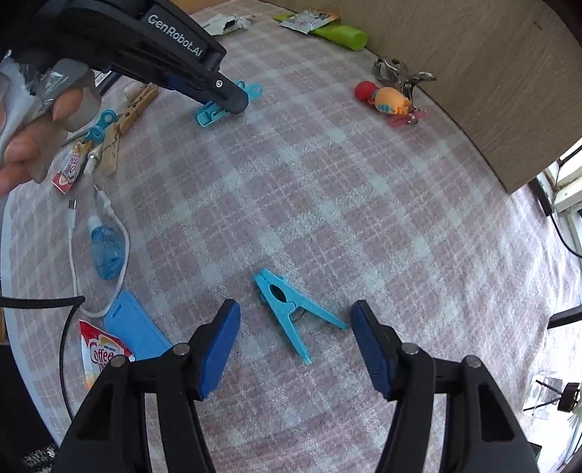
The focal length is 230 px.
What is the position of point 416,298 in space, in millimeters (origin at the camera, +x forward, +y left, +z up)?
(141, -88, -43)

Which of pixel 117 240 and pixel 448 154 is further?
pixel 448 154

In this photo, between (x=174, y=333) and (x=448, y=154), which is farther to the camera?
(x=448, y=154)

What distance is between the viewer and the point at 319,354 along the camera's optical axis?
0.134 m

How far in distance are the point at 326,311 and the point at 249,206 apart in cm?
8.8

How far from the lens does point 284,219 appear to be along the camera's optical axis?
15.8 centimetres

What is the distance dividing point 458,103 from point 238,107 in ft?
0.703

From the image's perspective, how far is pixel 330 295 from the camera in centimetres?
14.4

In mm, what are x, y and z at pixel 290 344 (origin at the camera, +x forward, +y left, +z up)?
(136, 1, -68)

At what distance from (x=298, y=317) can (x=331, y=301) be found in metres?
0.024

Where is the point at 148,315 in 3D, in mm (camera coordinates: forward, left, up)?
(141, 106, -57)

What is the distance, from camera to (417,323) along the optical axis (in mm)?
136

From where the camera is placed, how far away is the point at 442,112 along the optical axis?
187 millimetres

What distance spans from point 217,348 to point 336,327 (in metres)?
0.080

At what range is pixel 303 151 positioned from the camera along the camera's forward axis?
172mm

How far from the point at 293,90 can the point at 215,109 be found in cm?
7.8

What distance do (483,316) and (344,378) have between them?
0.419 feet

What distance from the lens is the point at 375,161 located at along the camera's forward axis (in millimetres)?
170

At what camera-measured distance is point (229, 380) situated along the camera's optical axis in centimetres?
12.9

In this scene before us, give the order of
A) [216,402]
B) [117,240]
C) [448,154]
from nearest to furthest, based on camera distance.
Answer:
[216,402] < [117,240] < [448,154]

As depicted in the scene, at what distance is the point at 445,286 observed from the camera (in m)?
0.142

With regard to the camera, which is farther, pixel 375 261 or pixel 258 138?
pixel 258 138

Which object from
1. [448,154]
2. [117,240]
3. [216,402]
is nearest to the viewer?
[216,402]
